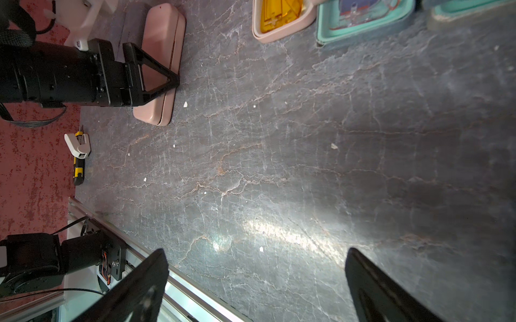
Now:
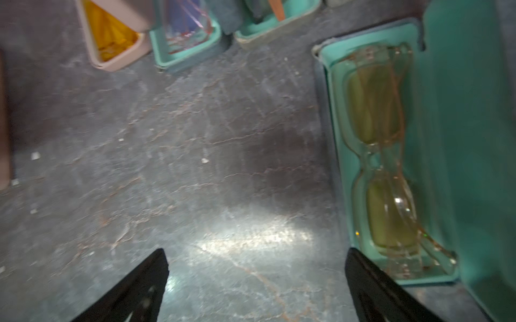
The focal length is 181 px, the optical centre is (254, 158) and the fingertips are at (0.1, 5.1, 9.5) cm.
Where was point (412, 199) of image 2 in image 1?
out of view
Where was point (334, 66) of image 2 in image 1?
out of view
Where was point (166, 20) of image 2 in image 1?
out of view
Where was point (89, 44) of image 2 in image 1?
[254, 16]
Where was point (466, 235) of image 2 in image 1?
out of view
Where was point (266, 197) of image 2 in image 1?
[401, 208]
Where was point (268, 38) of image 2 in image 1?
[478, 18]
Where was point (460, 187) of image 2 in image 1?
out of view
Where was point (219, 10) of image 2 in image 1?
out of view
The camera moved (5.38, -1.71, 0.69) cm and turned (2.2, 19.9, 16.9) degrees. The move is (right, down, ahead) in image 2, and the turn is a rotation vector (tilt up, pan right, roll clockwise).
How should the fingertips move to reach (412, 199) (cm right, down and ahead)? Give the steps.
Match in image 1: out of view, so can't triangulate
Estimated depth ~ 12.9 cm
Right of the camera = (x - centre x) * depth / focal length = (412 - 254) * 12.9 / 181 = 11.3 cm
Down from the camera = (y - centre y) * depth / focal length = (199 - 158) * 12.9 / 181 = 2.9 cm
From the fingertips = (right, down, depth) - fingertips = (11.3, 2.9, 12.9) - (0.1, 5.1, 9.5) = (11.2, -2.2, 3.4) cm
If I closed now, would that point be between the fingertips? no
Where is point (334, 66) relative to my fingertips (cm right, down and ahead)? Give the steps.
Match in image 1: out of view, so can't triangulate
Estimated depth ~ 13.0 cm
Right of the camera ~ 5.8 cm
Down from the camera ~ -6.2 cm
From the fingertips = (right, down, depth) - fingertips = (5.8, -6.2, 13.0) - (0.1, 5.1, 9.5) = (5.7, -11.3, 3.5) cm
If I closed now, would that point be between the fingertips? no
